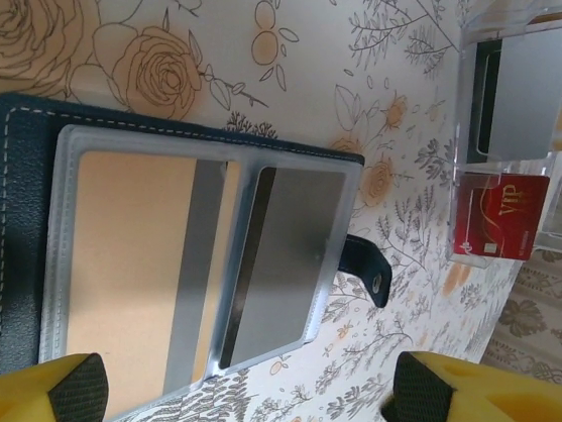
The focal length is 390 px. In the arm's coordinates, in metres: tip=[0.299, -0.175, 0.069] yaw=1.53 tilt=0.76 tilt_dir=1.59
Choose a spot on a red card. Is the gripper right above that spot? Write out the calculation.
Red card: at (497, 206)
Spot straight below the gripper: (152, 297)
Gap right in the image: about 0.284 m
Gap up in the image: about -0.040 m (measured parallel to the ground, though from here the point appears above the landing spot)
Image right, in the arm's axes = (cos(yaw), sin(yaw)) = (cos(1.53), sin(1.53)) = (0.041, 0.999)
Image up, in the arm's axes = (-sin(yaw), cos(yaw)) = (-0.999, 0.041)
Move = gap right * image right + gap up * image up = 0.284 * (0.041, 0.999) + (-0.040) * (-0.999, 0.041) = (0.052, 0.282) m
Target = tip + move = (0.299, -0.175) + (0.052, 0.282) = (0.351, 0.107) m
Length of the move = sqrt(0.052^2 + 0.282^2) = 0.287 m
Lined up (within 0.02 m)? 0.287 >= 0.02, so no
